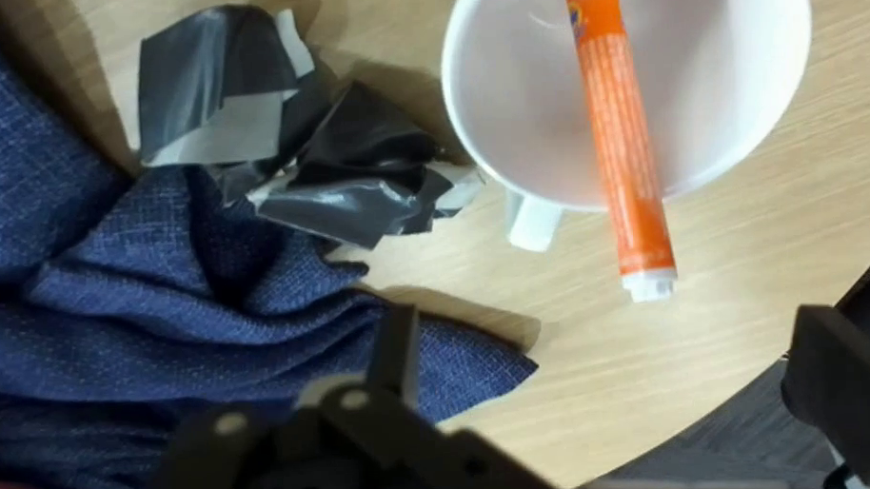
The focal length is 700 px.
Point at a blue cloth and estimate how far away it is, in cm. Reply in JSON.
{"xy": [87, 303], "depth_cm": 31.9}
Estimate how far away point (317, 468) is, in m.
0.11
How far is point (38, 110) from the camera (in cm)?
25.9
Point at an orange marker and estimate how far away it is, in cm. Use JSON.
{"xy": [603, 44], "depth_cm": 20.3}
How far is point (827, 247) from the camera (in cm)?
35.4
